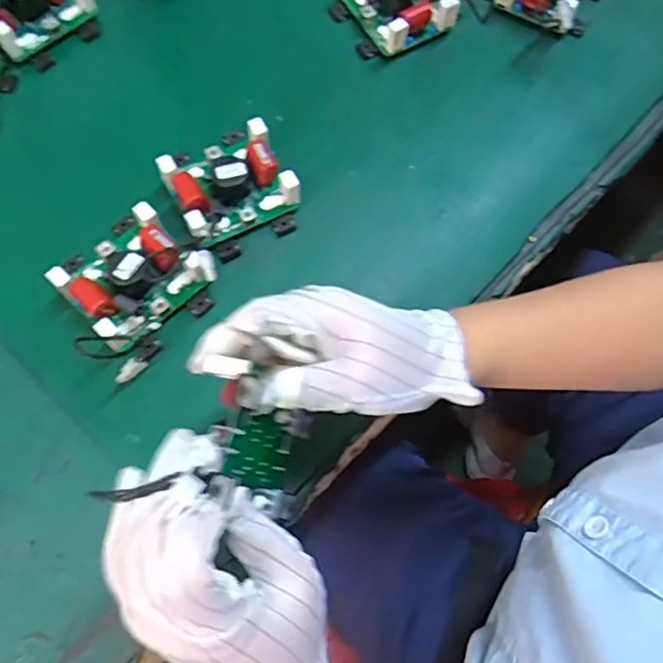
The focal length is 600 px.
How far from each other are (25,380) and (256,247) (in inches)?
7.40

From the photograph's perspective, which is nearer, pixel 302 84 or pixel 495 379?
pixel 495 379

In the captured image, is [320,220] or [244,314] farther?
[320,220]

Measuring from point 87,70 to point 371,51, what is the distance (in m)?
0.245

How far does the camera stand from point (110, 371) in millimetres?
421

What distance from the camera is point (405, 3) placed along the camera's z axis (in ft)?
1.704

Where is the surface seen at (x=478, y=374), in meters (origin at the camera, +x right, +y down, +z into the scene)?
(0.088, 0.026, 0.361)

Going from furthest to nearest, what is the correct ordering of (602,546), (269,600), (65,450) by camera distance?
(65,450), (602,546), (269,600)

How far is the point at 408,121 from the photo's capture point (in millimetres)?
518

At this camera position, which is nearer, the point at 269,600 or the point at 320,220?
the point at 269,600

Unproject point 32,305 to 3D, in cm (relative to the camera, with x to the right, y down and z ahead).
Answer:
(-22.2, -1.9, 44.5)

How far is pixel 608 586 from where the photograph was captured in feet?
0.966

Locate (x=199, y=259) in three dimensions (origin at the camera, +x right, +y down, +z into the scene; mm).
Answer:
(-91, -50, 416)

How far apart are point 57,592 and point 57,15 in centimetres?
46.1

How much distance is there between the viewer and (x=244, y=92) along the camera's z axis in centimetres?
52.4

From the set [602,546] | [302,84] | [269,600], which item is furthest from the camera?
[302,84]

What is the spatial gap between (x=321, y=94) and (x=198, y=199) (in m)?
0.161

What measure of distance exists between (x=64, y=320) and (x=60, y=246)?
0.070 metres

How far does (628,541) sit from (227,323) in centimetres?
23.1

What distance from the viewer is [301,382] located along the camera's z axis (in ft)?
1.029

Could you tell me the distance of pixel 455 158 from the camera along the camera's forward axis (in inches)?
20.04

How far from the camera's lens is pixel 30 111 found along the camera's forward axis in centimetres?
50.3

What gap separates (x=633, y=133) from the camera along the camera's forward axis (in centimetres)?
52.6
